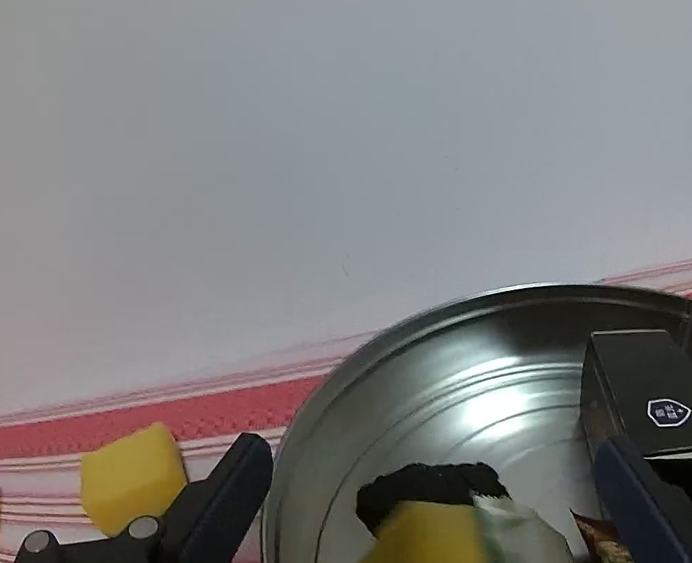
### If you measured from the camera, would the surface at 133,242 or the bowl at 316,417 be closer?
The bowl at 316,417

### Depth estimate for the surface at 597,510, please.
About 15.5 centimetres

### Need the farther of the surface at 679,459 and the surface at 258,239 from the camera.
The surface at 258,239

### Which is closer to where the photo was taken from, the surface at 314,522 or the surface at 106,476?
The surface at 314,522

### Checking: how far is the surface at 597,510 from the bowl at 316,417?
About 14.0 centimetres

### Where along the depth axis is the surface at 217,377, counting from the camera?
About 33.5 centimetres

